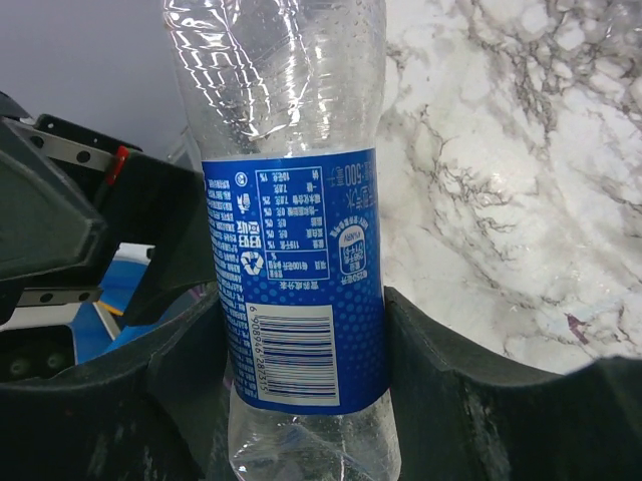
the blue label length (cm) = 7.2
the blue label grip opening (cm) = 4.8
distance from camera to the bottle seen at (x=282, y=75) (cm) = 10.4
